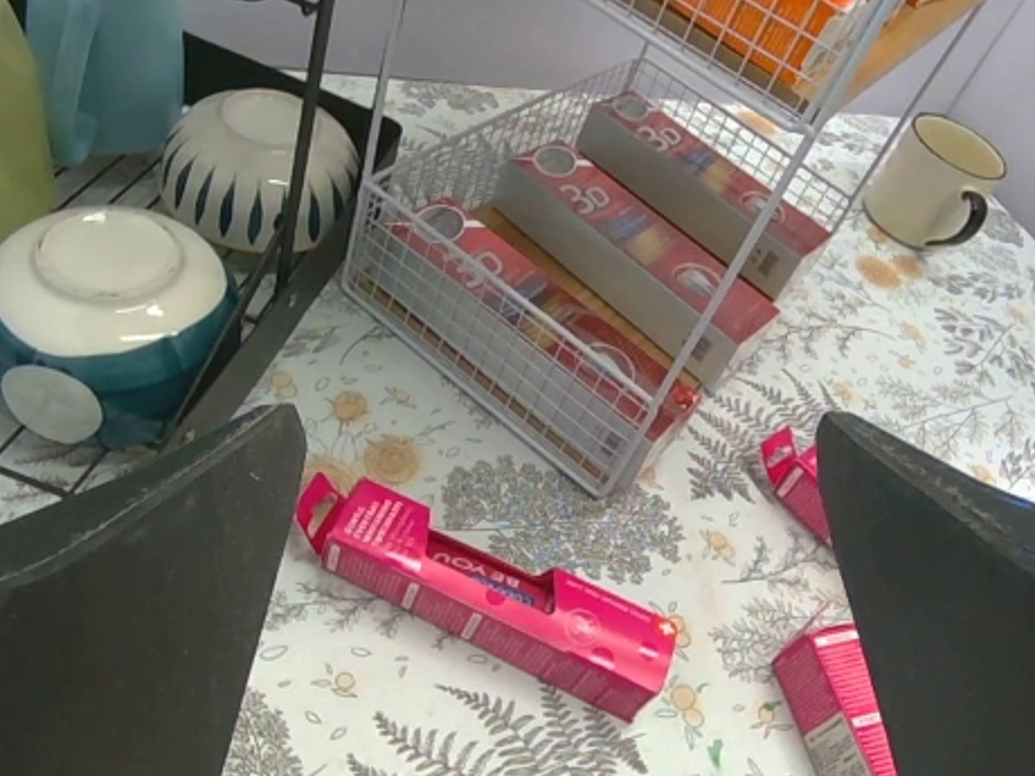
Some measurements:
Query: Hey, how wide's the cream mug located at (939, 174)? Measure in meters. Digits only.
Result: 0.094
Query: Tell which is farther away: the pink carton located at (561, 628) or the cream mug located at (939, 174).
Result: cream mug
